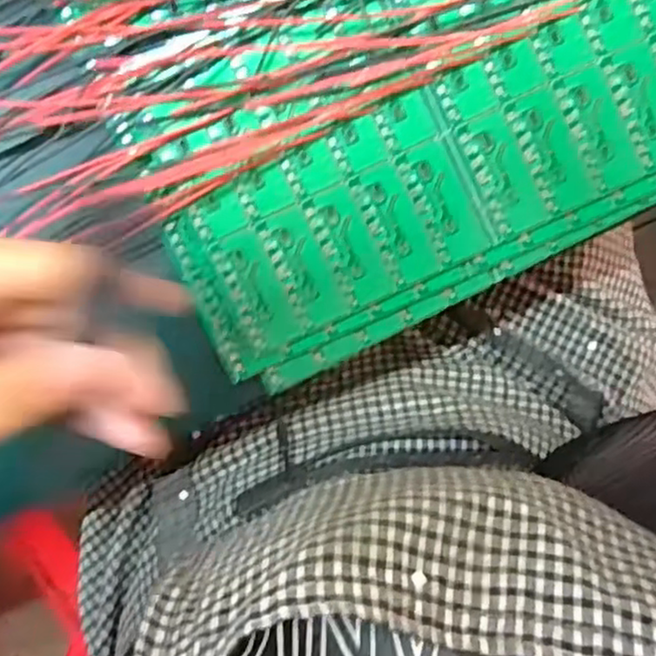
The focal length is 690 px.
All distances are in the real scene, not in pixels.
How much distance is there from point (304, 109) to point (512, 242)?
0.097 metres

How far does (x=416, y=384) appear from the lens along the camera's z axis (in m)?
0.387

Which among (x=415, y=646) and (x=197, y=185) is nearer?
(x=415, y=646)

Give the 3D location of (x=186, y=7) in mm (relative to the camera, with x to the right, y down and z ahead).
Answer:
(-53, -122, 255)

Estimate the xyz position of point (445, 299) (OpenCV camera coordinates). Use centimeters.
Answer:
(4.9, -1.3, 28.4)

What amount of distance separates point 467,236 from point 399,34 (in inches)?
3.21

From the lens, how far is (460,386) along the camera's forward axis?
39.2 centimetres

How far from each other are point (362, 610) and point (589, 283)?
0.262 m

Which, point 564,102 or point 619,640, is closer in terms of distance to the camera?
point 619,640

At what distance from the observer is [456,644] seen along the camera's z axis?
0.736 ft

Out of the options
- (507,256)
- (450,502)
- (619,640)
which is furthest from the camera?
(507,256)

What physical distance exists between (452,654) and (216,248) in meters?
0.165

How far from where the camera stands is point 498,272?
282mm

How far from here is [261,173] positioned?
26.6cm

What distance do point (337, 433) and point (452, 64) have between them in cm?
19.9

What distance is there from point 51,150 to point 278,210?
9.1 centimetres

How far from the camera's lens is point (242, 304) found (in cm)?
27.6

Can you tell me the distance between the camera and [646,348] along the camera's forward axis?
1.318ft

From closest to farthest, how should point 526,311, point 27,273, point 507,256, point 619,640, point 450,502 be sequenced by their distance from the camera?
1. point 27,273
2. point 619,640
3. point 450,502
4. point 507,256
5. point 526,311

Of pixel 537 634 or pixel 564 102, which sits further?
pixel 564 102

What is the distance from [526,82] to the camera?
0.837 ft

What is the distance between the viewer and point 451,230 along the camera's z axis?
0.875 feet

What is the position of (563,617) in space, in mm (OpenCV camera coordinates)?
(73, 89, 220)
